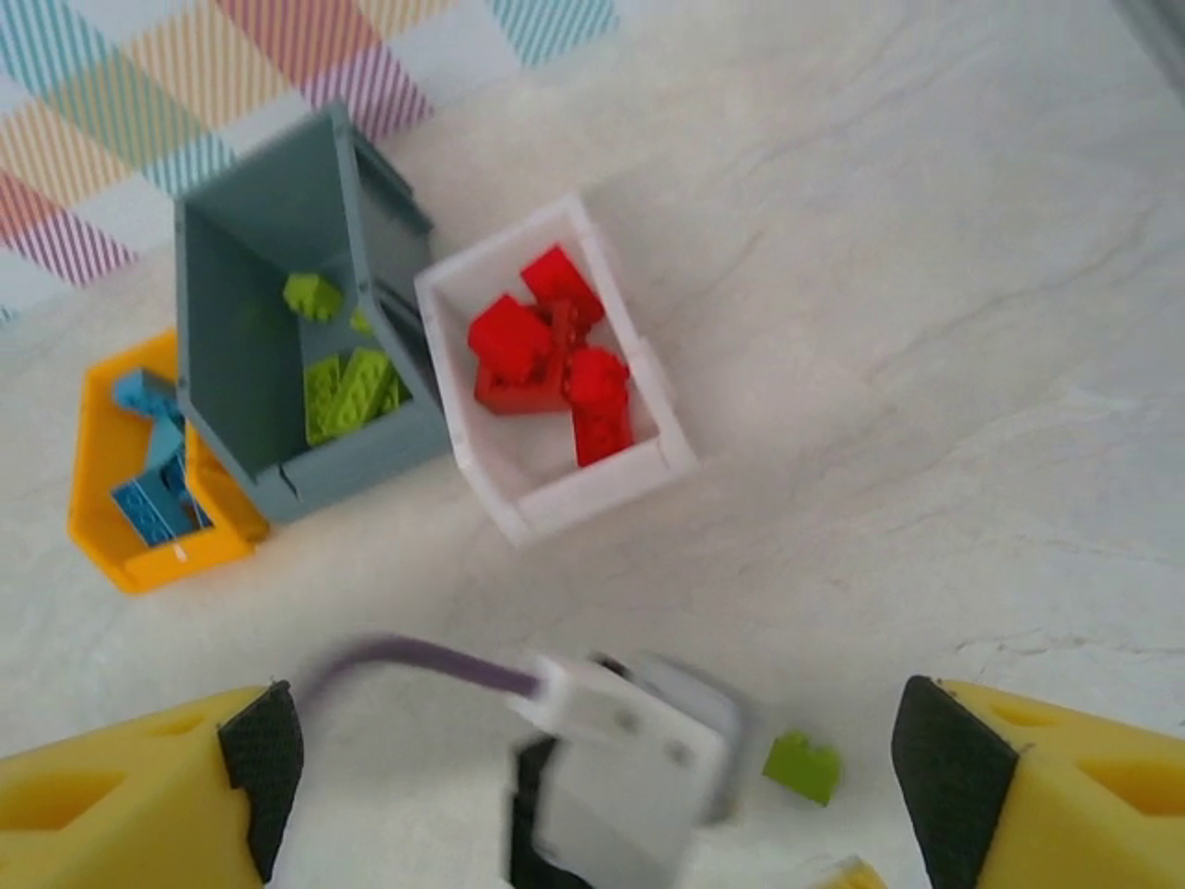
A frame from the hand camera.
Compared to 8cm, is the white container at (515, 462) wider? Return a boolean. true
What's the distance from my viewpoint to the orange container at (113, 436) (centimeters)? 56.1cm
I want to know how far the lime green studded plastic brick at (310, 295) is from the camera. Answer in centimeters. 56.9cm
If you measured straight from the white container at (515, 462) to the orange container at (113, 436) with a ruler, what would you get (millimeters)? 332mm
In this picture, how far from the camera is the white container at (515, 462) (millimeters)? 479mm
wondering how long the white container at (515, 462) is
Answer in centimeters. 18.6cm
